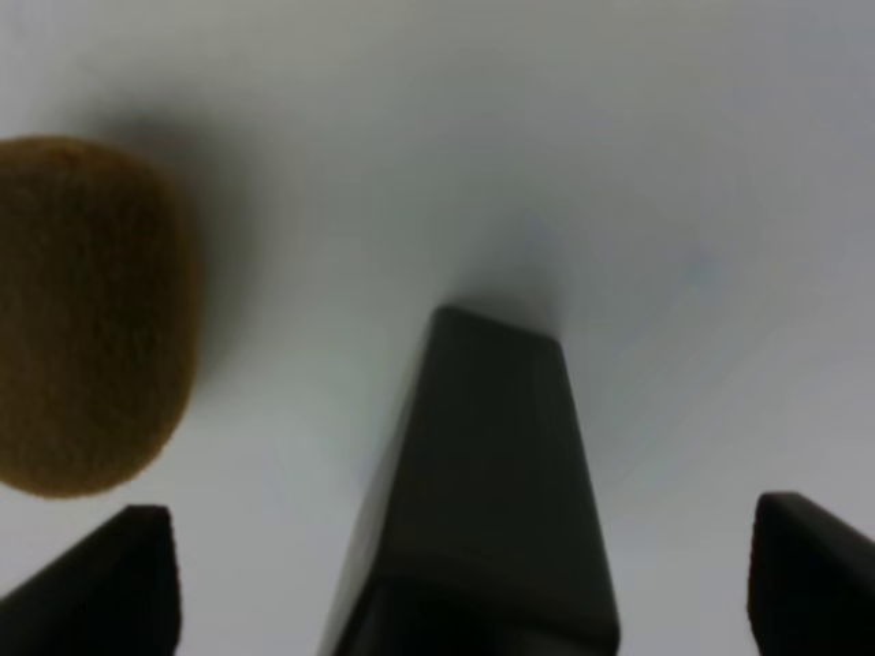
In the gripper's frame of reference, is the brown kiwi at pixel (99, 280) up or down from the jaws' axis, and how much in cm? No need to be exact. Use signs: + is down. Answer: -2
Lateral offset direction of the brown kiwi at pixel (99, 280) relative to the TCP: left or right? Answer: left
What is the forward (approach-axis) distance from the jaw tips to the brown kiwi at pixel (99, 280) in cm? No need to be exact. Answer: 5
